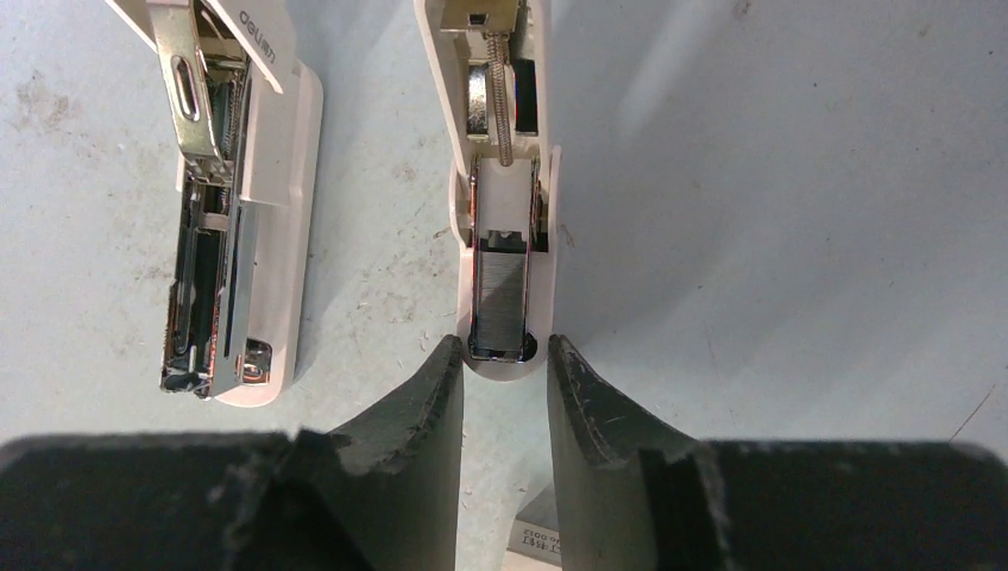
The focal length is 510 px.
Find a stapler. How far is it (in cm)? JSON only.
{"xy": [484, 35], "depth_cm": 8.7}
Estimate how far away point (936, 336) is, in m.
0.139
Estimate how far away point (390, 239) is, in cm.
15.6
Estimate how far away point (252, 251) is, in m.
0.139
